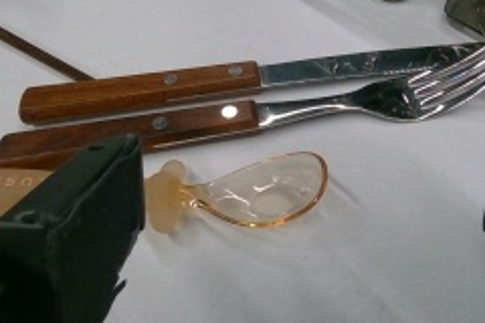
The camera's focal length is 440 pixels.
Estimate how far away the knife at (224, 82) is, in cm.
18.3
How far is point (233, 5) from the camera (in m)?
0.23
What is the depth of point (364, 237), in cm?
14.2
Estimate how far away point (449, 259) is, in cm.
13.5
